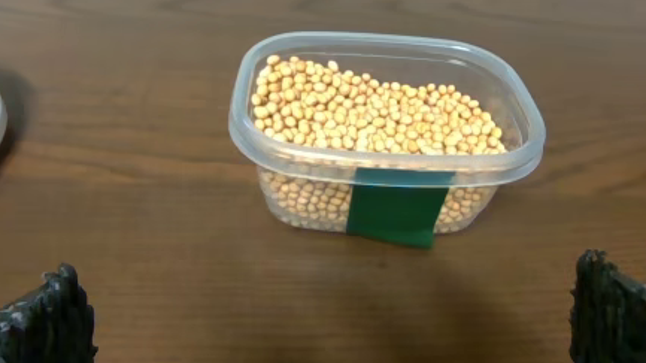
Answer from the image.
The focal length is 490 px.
1. Which is the more faraway one, the point at (243, 159) or the point at (109, 8)?
point at (109, 8)
2. For this image, is the point at (185, 171) less than 190 mm away from the camera? Return a boolean.
false
3. What's the depth to the point at (106, 359), in millimetres? Just the number.
221
4. Tell me the distance from the viewpoint to the point at (181, 266). Measure in millimetres. Just the number.
257
